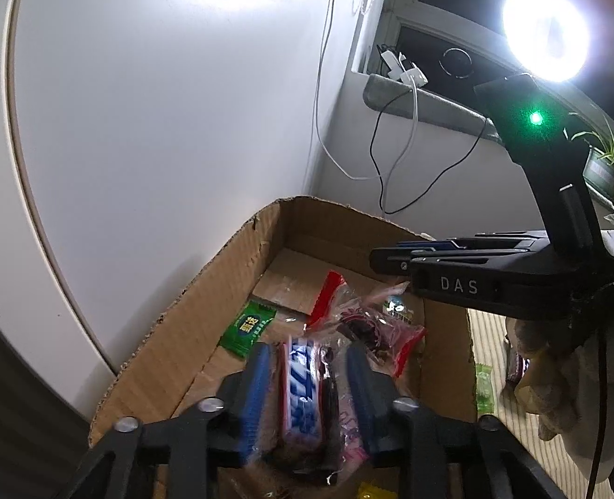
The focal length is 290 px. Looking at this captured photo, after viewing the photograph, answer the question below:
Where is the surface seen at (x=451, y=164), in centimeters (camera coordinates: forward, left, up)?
(57.1, -32.2, 19.9)

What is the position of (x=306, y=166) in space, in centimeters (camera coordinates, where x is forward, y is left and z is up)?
(51.6, 0.1, 15.3)

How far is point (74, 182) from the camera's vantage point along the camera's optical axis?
9.5 cm

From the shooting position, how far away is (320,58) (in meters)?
0.36

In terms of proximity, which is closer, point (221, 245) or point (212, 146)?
point (212, 146)

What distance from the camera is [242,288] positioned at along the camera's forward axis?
218mm

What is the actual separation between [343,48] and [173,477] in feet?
2.00

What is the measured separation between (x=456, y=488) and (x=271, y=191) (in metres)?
0.37

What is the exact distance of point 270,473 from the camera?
9.6cm

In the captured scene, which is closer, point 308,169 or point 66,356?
point 66,356

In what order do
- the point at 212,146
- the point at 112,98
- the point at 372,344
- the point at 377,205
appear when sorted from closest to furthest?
the point at 112,98, the point at 372,344, the point at 212,146, the point at 377,205

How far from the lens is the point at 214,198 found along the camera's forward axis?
23.7 centimetres

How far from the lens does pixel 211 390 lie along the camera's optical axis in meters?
0.16

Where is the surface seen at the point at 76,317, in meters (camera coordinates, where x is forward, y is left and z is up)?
(0.109, 0.118, -0.031)

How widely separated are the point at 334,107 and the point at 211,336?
53.1cm

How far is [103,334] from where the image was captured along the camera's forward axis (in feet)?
0.45

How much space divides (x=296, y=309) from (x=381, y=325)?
2.88 inches

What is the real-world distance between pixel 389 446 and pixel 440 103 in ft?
2.09

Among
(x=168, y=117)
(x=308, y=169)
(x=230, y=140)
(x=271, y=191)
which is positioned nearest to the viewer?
(x=168, y=117)

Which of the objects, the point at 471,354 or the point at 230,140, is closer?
the point at 471,354

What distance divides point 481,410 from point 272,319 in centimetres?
19.3

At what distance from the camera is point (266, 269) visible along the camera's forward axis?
0.26 meters

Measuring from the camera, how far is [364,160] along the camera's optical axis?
24.83 inches
